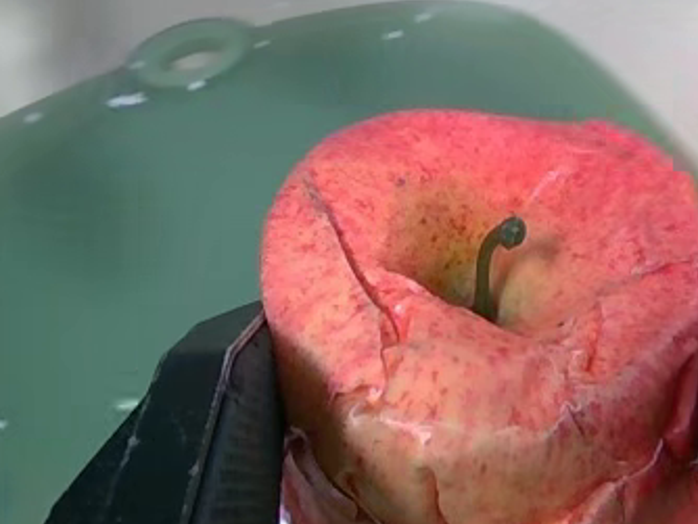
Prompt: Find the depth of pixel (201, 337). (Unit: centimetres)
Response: Roughly 8.4cm

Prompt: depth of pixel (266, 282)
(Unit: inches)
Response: Roughly 3.6in

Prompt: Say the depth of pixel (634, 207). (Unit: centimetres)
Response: Roughly 9.3cm

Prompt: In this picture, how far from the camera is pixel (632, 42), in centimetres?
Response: Roughly 22.5cm

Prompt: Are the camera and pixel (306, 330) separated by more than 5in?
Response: Nope

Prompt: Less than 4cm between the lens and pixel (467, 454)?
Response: Nope

